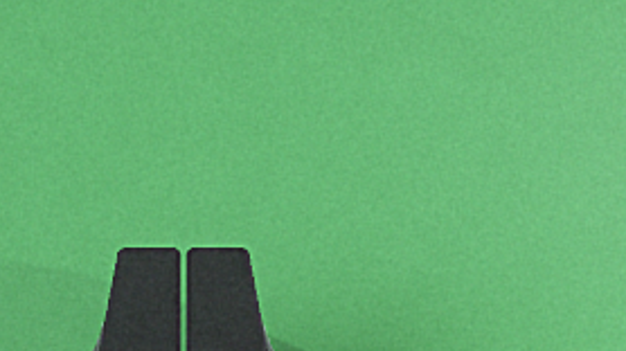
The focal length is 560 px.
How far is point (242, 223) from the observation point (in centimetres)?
18.1

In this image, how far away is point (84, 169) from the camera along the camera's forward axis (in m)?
0.163

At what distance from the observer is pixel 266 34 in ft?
0.518

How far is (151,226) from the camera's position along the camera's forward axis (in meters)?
0.176

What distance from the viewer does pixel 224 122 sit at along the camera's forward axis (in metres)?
0.166

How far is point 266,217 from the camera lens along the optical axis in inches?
7.17

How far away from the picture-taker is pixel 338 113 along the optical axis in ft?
0.564

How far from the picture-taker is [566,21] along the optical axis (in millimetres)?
174
